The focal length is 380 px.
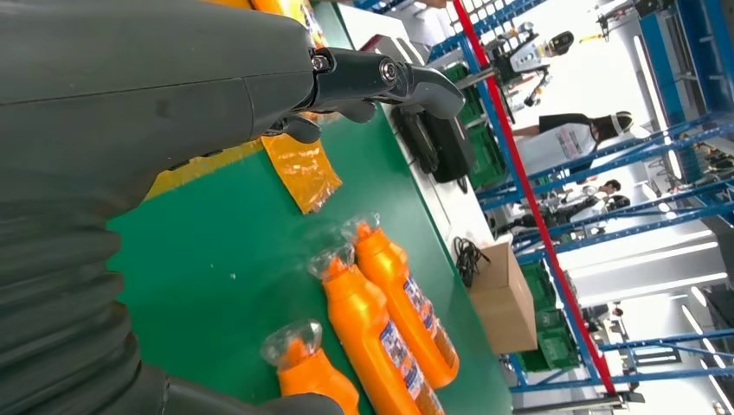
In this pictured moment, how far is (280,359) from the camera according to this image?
0.374 meters

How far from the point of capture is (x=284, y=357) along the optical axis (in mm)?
373

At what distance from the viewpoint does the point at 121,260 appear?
0.298 m
